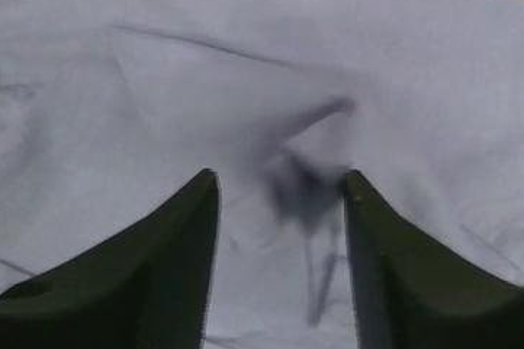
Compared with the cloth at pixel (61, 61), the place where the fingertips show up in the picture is lower.
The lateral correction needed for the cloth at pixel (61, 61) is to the left.
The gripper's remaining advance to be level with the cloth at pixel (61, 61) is 6.0 centimetres.
